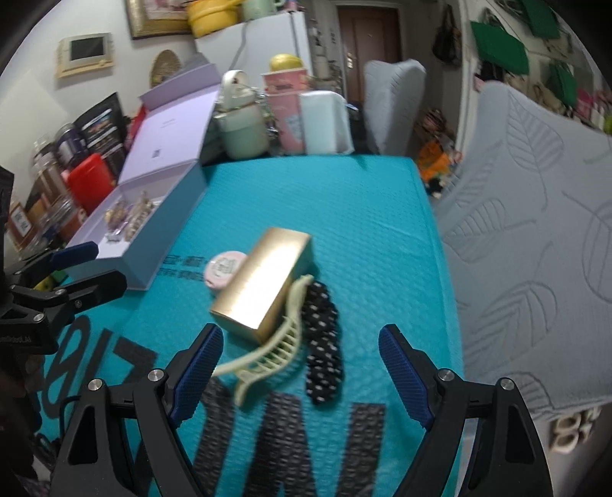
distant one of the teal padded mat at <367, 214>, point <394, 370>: the teal padded mat at <367, 214>
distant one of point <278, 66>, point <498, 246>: point <278, 66>
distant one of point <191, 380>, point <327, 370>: point <327, 370>
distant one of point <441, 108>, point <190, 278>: point <441, 108>
